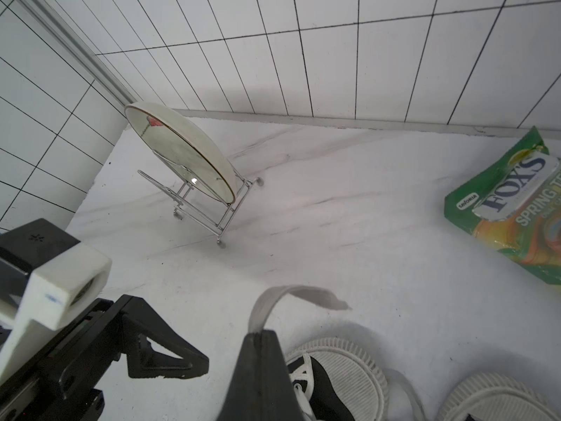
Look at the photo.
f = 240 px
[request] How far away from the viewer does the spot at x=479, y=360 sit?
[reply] From where the picture was taken, the spot at x=479, y=360 is about 25.8 cm away.
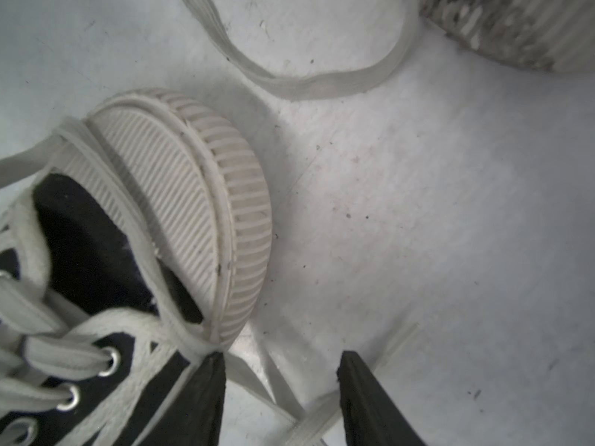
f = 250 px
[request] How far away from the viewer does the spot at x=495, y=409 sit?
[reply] From where the picture was taken, the spot at x=495, y=409 is about 11.3 cm away.
